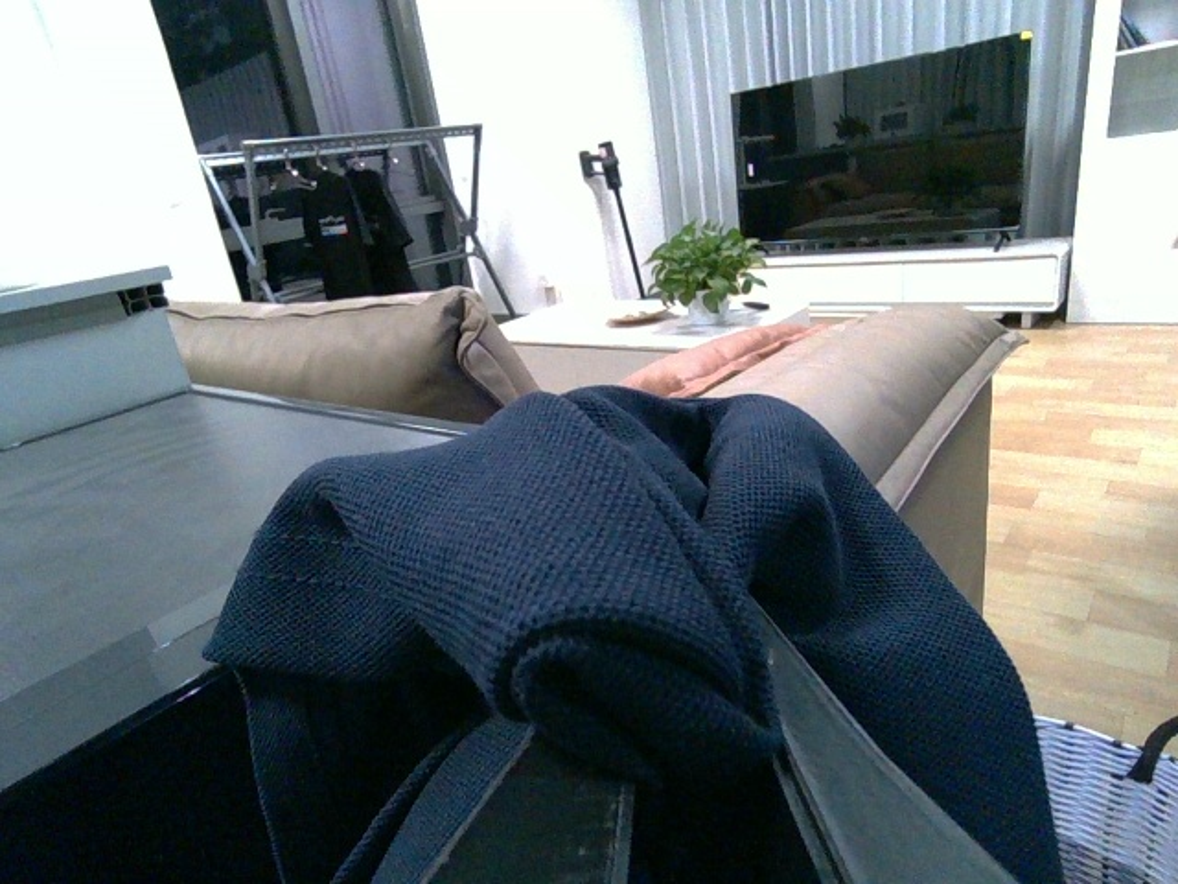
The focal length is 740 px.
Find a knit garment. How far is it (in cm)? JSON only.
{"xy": [565, 560], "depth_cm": 6.3}
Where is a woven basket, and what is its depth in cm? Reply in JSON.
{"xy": [1114, 790], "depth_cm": 68.5}
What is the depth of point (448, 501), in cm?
7.3
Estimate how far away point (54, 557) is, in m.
0.361
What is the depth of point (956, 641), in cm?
9.6
